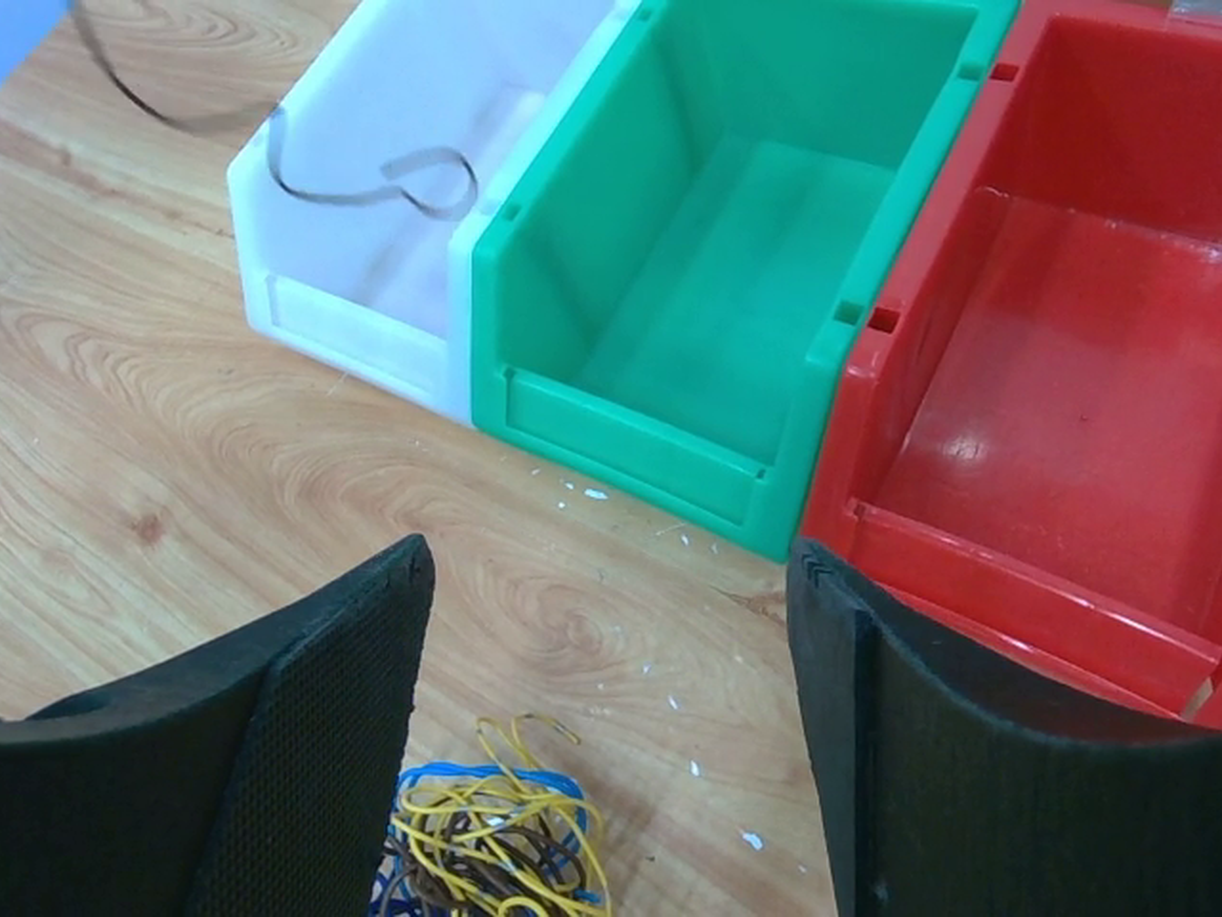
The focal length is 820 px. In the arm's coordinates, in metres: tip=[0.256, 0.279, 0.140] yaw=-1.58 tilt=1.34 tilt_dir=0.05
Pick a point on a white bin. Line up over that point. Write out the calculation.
White bin: pixel (457, 75)
Going straight down, the gripper lands at: (724, 693)
Error right in the picture ~ -0.103 m
Error up in the picture ~ 0.270 m
Picture right, in the arm's axes = (cos(yaw), sin(yaw)) = (cos(-1.58), sin(-1.58)) = (-0.009, -1.000)
Picture up, in the arm's axes = (-sin(yaw), cos(yaw)) = (1.000, -0.009)
Move = error right * picture right + error up * picture up = -0.103 * (-0.009, -1.000) + 0.270 * (1.000, -0.009) = (0.271, 0.101) m
Target = tip + move = (0.256, 0.279) + (0.271, 0.101) = (0.527, 0.380) m
Length of the move = sqrt(0.271**2 + 0.101**2) = 0.289 m
Lined up to begin with (within 0.02 m)? 0.289 >= 0.02, so no
